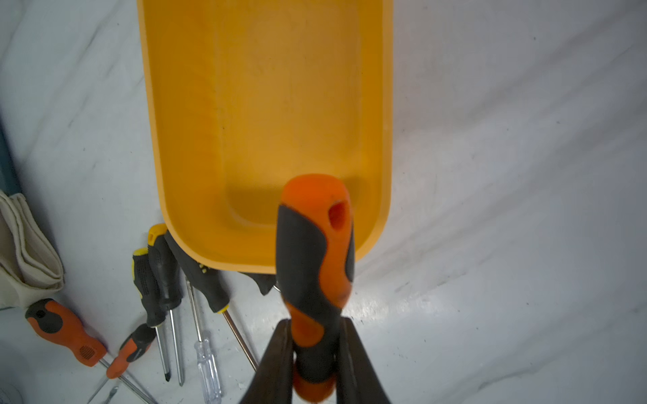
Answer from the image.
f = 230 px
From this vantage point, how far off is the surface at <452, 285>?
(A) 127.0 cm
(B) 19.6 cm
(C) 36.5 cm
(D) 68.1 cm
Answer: B
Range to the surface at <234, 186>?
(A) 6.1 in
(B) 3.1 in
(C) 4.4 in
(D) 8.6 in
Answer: D
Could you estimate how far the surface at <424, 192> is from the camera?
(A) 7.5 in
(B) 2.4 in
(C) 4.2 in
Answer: A
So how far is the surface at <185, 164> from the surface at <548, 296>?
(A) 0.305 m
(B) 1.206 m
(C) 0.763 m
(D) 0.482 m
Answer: A
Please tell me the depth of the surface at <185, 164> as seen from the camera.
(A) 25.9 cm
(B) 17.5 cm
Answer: B
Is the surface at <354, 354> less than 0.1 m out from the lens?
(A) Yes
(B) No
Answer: A
